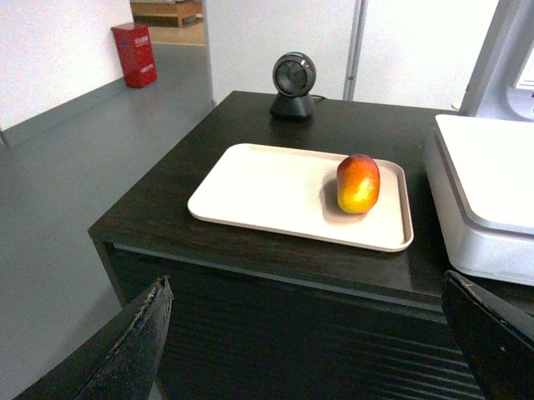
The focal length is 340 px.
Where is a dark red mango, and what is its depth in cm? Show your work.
Location: (358, 184)
Edges: (337, 184), (380, 184)
Span in the image = 380 - 337 = 43 px
Real span ≈ 5.6 cm
Depth = focal length · real span / span in the image = 340 · 5.6 / 43 = 44.3 cm
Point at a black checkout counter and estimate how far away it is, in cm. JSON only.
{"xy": [275, 326], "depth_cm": 43.8}
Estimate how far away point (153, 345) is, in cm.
8.6
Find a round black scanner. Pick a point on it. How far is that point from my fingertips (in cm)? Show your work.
Where the fingertips would meet: at (304, 283), depth ≈ 10.0 cm
Round black scanner: at (294, 83), depth ≈ 71.1 cm
Ahead = object depth - fingertip depth = 71.1 - 10.0 = 61.1 cm
Right of the fingertips ≈ 3.2 cm
Down from the fingertips ≈ -28.7 cm
Distance = √(ahead² + right² + down²) = √(61.1² + 3.2² + (-28.7)²) = 67.6 cm
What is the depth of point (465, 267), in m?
0.359
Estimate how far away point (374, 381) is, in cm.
45.3
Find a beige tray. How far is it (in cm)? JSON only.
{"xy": [267, 187], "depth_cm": 51.7}
